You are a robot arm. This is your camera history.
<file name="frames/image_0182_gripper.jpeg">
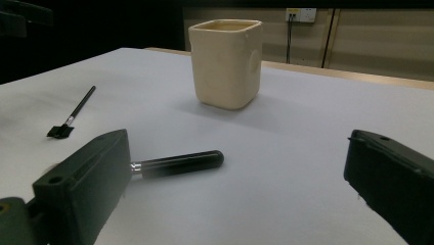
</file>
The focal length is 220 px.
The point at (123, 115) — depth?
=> Its depth is about 32cm.
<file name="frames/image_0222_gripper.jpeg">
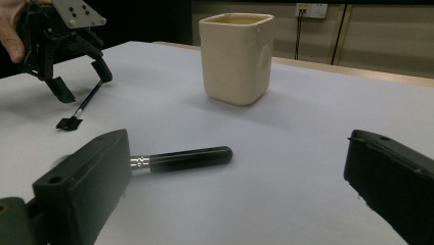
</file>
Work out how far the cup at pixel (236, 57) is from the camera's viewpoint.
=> Approximately 27cm.
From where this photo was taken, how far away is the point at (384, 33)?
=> It's roughly 119cm from the lens.
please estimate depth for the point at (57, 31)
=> Roughly 29cm.
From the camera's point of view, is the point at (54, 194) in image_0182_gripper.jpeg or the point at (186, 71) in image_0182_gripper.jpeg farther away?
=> The point at (186, 71) in image_0182_gripper.jpeg is deeper.
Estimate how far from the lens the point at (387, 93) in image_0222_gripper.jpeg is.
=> 32cm, roughly.
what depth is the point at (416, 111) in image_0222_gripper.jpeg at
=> 28cm.
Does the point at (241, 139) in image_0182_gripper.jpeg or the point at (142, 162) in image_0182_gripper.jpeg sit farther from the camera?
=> My answer is the point at (241, 139) in image_0182_gripper.jpeg.
